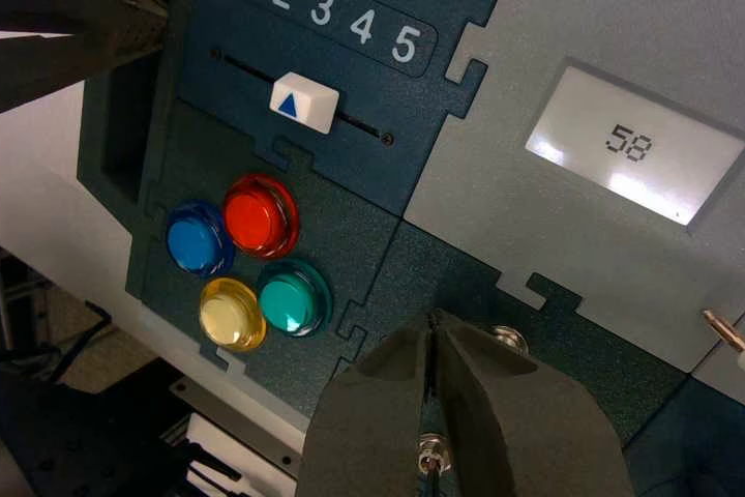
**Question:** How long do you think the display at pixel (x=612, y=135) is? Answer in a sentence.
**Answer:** Tip to tip, the display at pixel (x=612, y=135) measures about 5 cm.

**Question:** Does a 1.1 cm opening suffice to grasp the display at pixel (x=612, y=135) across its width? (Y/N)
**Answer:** N

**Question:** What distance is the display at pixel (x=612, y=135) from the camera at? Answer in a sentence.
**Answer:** The display at pixel (x=612, y=135) sits 12 cm from the camera.

